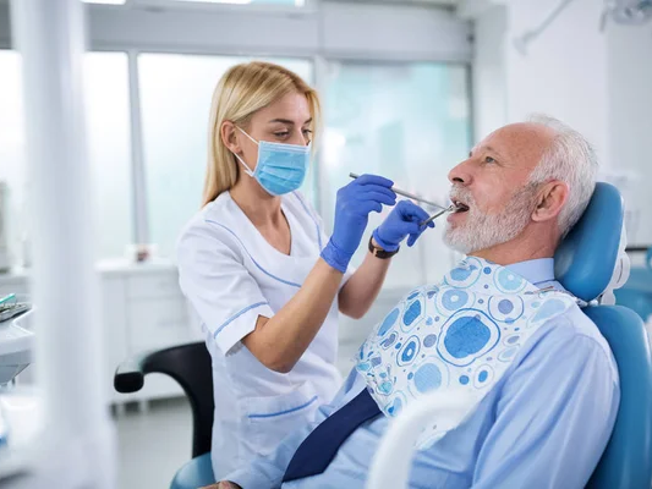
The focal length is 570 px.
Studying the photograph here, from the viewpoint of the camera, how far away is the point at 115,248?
362cm

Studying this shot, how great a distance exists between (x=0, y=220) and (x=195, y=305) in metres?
0.41

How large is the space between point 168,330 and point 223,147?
199 cm

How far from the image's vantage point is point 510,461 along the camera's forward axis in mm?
869

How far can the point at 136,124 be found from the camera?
3523mm

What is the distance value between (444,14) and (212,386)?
3506 mm

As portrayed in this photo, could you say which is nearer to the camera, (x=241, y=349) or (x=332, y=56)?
(x=241, y=349)

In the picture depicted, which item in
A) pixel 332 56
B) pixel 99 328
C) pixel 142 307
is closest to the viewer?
pixel 99 328

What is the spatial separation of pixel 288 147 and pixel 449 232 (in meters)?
0.43

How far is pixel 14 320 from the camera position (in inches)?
41.9

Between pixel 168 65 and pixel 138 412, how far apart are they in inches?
83.1

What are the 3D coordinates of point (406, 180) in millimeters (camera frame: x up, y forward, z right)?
(462, 4094, 581)

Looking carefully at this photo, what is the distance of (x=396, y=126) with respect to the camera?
161 inches

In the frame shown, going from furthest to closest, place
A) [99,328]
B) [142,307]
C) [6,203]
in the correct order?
[142,307]
[6,203]
[99,328]

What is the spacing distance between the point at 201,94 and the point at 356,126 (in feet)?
3.53

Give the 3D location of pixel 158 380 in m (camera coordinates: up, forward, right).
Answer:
(-0.74, 3.12, -0.91)

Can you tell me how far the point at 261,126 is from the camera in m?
1.33

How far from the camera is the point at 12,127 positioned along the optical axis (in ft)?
1.29

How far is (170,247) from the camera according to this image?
3.71m

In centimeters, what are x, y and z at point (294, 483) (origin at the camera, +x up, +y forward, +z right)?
(-46, 110, -6)

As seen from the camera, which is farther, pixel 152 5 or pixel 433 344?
pixel 152 5

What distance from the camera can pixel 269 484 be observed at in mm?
1127

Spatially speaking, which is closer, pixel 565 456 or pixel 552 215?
pixel 565 456
